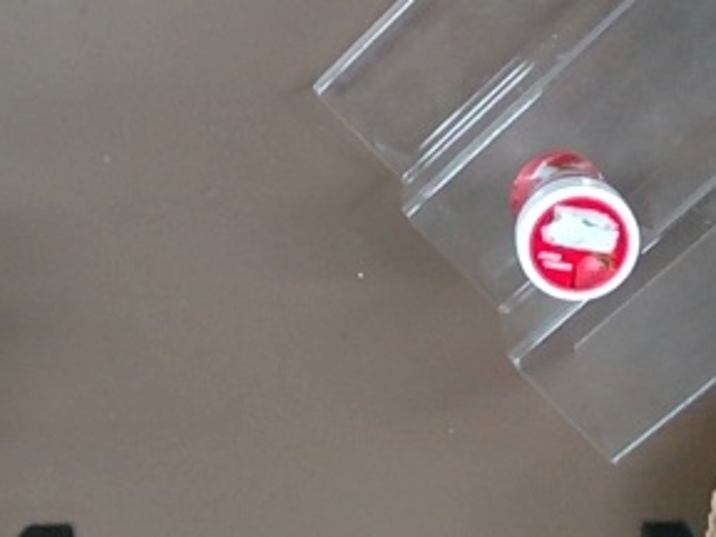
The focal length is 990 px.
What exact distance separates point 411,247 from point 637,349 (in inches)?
5.82

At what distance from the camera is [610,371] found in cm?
56.3

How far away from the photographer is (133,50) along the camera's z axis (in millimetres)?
580

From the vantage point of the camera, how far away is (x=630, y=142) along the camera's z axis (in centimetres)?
56.6

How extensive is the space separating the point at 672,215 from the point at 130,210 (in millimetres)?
324

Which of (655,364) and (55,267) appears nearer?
(655,364)

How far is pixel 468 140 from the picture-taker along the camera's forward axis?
0.57m

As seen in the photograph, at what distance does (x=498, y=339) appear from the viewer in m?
0.61

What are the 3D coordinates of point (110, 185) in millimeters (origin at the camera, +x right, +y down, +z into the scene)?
(-149, -51, 608)

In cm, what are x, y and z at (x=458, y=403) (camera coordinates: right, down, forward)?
(6.4, 8.5, 63.0)

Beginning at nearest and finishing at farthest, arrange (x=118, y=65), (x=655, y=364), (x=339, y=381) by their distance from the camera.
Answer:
(x=655, y=364) < (x=118, y=65) < (x=339, y=381)

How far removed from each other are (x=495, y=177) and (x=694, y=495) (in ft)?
0.84

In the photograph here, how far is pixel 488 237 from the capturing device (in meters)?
0.57

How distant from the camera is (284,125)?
0.59 metres

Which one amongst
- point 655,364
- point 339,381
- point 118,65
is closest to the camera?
point 655,364

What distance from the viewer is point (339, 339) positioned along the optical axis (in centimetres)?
62.4

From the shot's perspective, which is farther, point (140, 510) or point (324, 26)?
point (140, 510)

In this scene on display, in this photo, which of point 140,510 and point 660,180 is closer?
point 660,180

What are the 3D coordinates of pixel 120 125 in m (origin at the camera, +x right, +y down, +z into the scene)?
(-0.141, -0.086, 0.596)

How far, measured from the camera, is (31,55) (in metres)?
0.59

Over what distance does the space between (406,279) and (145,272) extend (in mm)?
162

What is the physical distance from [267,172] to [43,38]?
15.1cm

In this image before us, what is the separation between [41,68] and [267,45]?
0.14m
